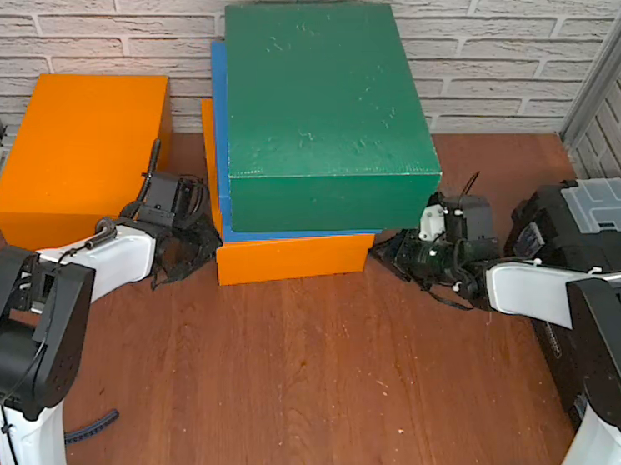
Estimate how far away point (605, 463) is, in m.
0.566
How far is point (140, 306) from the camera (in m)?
0.986
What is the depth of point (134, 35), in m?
1.099
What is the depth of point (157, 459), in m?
0.836
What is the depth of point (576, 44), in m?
1.122
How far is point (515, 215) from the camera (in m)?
0.975
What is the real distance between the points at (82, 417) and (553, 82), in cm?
104.7
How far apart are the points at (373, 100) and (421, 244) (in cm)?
24.4
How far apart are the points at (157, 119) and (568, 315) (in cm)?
75.5
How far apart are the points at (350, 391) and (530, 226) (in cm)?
37.4
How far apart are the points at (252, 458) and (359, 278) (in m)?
0.342
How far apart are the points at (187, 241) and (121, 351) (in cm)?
21.8
